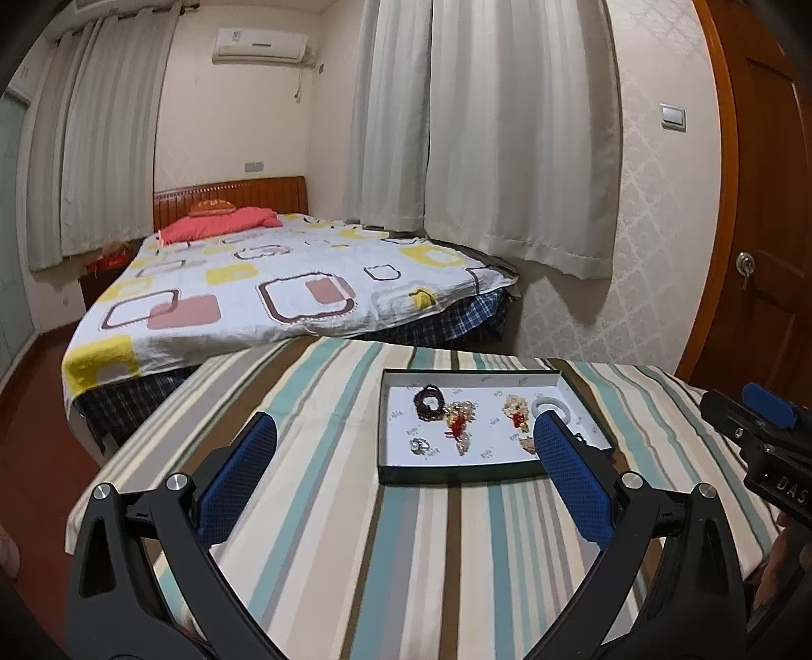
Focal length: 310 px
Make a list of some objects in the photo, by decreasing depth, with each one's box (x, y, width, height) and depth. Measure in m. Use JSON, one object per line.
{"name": "red pillow", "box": [189, 200, 47, 17], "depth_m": 1.775}
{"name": "red pillow", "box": [158, 207, 125, 38], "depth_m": 1.640}
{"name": "grey curtain", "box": [345, 0, 87, 231], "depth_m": 1.414}
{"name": "grey curtain", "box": [424, 0, 198, 279], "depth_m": 0.935}
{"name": "bed", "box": [63, 177, 453, 282], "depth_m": 0.623}
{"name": "dark bead bracelet", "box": [414, 384, 31, 37], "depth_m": 0.452}
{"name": "silver ring", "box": [410, 438, 21, 17], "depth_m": 0.397}
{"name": "shallow rectangular box", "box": [378, 370, 236, 114], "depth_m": 0.390}
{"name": "bed", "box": [66, 338, 710, 322], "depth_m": 0.238}

